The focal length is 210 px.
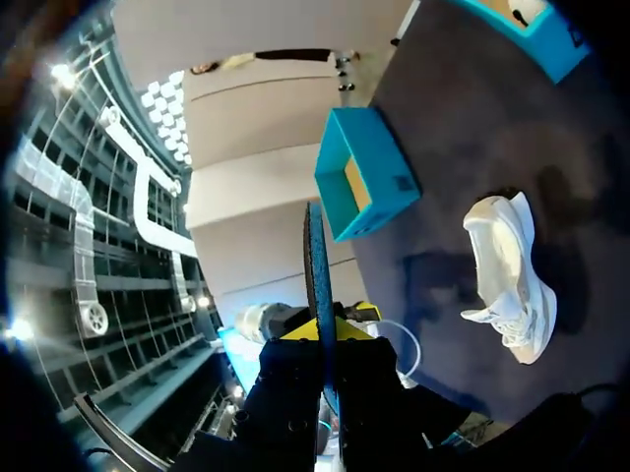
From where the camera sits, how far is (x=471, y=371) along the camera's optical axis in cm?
36.0

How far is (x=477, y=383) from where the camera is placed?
0.33m

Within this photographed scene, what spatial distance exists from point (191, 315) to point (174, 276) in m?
1.71

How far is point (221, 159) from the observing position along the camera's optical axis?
1.87 m

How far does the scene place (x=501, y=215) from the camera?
7.63 inches

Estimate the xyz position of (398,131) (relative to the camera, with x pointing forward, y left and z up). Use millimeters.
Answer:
(459, -179, 285)

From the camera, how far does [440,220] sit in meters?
0.42

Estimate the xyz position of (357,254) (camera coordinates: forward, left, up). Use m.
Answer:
(0.961, -0.136, -0.057)

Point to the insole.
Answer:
(313,266)

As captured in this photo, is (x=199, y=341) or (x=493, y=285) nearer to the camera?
(x=493, y=285)

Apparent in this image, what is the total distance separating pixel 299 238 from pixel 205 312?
7.16 metres

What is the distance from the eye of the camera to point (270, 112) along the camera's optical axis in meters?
1.84

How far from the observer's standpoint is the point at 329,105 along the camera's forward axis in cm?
200.9

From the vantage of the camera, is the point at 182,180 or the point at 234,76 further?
the point at 182,180

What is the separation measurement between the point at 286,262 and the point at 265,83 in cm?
192.8

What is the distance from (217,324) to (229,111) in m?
8.15

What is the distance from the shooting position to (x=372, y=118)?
490mm

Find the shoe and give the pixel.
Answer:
[512,276]

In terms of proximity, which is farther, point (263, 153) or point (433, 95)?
point (263, 153)
